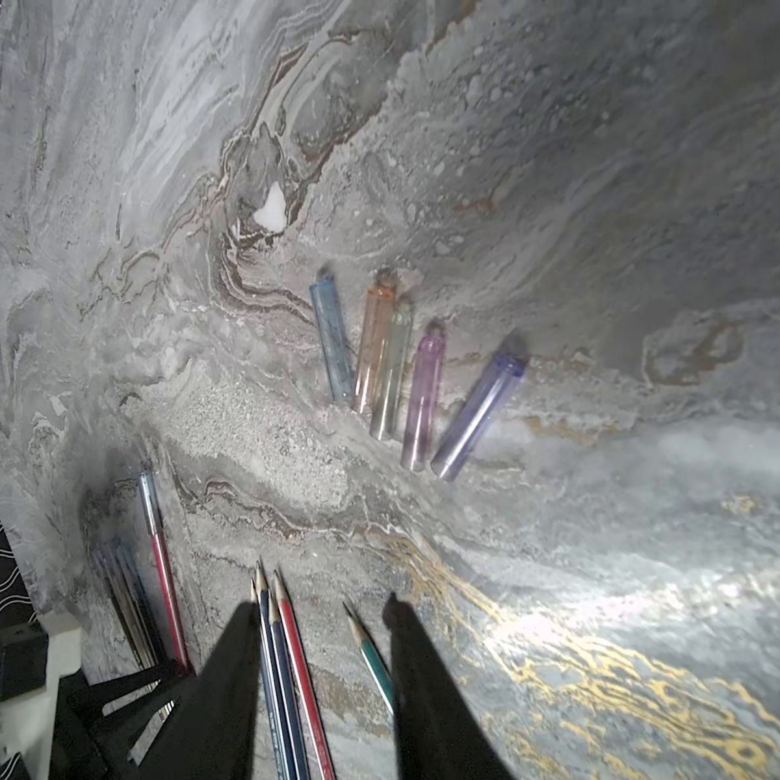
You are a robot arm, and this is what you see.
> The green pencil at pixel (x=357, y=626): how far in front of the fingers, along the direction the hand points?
About 3.1 in.
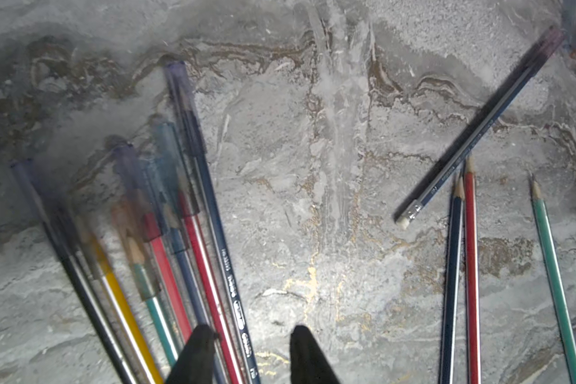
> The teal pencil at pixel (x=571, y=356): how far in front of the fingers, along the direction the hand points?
About 3.7 in.
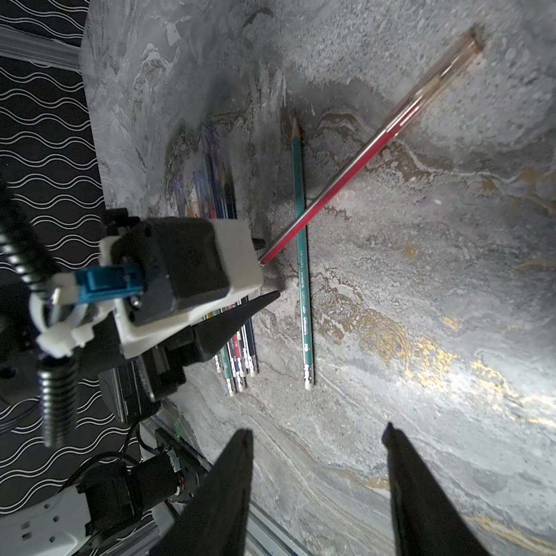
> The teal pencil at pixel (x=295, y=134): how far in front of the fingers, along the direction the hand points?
About 6.6 in.
